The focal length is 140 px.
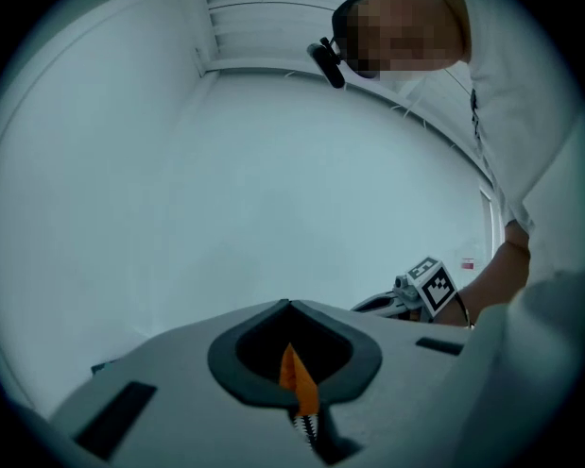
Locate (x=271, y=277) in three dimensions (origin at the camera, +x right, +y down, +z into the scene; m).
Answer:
(-0.126, 0.268, 0.840)

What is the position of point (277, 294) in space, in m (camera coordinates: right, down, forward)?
(-0.094, 0.382, 0.846)

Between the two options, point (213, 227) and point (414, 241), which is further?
point (414, 241)

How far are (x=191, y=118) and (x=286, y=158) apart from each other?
873 millimetres

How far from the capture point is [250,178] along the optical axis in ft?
2.827

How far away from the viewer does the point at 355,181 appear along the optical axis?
958 millimetres

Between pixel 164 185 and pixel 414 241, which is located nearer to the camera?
pixel 164 185

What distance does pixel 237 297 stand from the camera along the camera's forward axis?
2.659 feet

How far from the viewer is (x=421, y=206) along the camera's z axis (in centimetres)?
105.4

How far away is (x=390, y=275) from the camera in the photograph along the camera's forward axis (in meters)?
0.966

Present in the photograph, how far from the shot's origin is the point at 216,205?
83.0 cm

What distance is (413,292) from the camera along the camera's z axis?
0.648 feet

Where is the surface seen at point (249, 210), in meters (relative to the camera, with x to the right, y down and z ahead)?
(-0.264, -0.144, 0.857)

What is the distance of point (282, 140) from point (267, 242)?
0.719m

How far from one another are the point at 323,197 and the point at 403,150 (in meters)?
1.000

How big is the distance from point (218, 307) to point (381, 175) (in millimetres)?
1520

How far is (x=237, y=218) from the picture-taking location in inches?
33.29

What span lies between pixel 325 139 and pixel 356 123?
382 mm

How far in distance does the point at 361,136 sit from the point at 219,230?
1.295 meters

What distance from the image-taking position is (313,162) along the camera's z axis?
917mm
